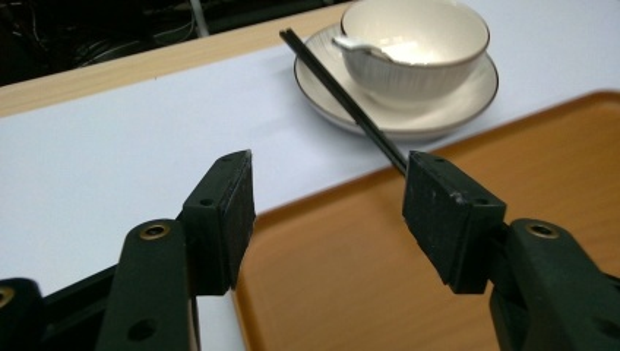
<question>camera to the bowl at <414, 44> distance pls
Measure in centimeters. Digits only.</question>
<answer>29.1</answer>
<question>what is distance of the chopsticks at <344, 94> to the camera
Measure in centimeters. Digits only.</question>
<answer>25.6</answer>
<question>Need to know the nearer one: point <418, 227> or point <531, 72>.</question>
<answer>point <418, 227></answer>
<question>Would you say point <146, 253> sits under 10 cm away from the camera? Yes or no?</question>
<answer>yes</answer>
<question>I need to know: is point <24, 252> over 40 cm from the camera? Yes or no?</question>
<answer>no</answer>
